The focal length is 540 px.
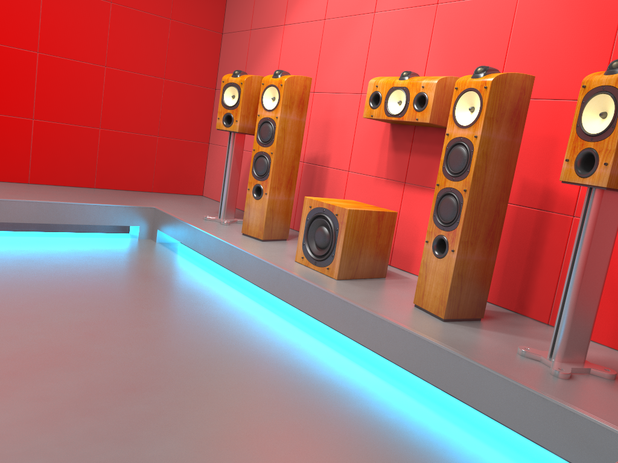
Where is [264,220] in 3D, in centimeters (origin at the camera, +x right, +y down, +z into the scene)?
(-27, -7, 330)

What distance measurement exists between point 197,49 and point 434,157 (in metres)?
2.76

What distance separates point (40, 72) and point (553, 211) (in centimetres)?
373

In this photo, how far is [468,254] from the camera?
7.21 feet

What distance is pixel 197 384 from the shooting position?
188 centimetres

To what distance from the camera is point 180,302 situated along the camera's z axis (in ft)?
8.91

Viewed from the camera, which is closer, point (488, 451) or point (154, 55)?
point (488, 451)

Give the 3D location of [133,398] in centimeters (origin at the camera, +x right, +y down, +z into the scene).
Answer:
(-57, 54, 172)

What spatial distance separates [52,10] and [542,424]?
422cm

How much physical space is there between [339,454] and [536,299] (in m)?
1.35

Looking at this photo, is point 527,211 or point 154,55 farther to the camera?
point 154,55

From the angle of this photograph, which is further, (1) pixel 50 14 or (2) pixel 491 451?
(1) pixel 50 14

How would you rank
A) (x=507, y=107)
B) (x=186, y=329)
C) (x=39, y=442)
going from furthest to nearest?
(x=186, y=329), (x=507, y=107), (x=39, y=442)

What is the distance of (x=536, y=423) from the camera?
1632 mm

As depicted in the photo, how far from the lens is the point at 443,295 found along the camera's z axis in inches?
87.5

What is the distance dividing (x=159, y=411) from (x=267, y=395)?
0.38m

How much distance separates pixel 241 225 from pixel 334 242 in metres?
1.31

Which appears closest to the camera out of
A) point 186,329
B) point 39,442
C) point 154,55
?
point 39,442

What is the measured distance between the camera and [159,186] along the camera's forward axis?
15.9 feet

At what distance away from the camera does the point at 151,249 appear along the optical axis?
148 inches

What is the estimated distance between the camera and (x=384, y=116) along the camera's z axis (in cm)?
293

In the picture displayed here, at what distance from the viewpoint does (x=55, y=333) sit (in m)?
2.12

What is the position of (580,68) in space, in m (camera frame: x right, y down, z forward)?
(1.18, -0.71, 2.34)
